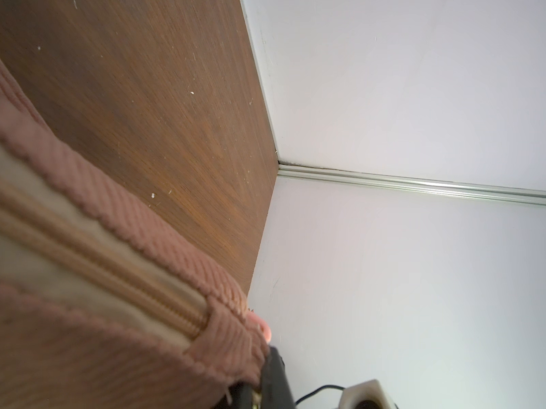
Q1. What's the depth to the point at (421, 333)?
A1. 57.9 cm.

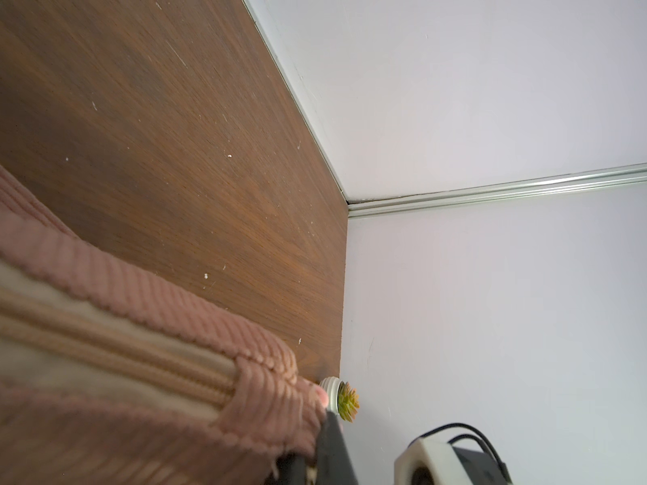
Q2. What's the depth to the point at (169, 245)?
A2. 22.7 cm.

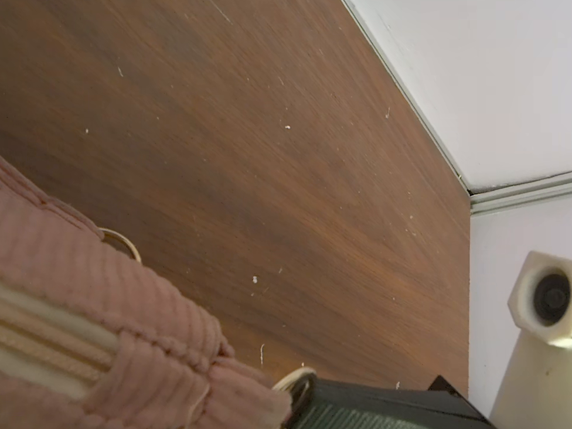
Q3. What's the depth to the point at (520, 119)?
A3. 56.2 cm.

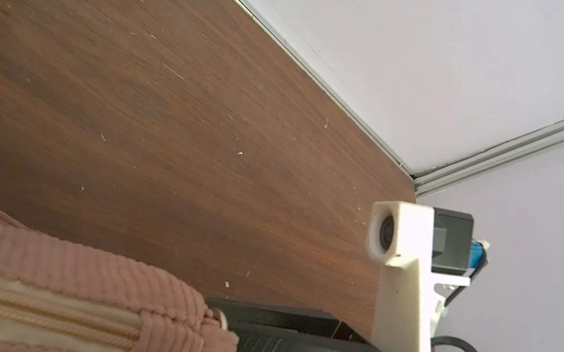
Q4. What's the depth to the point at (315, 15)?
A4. 51.4 cm.

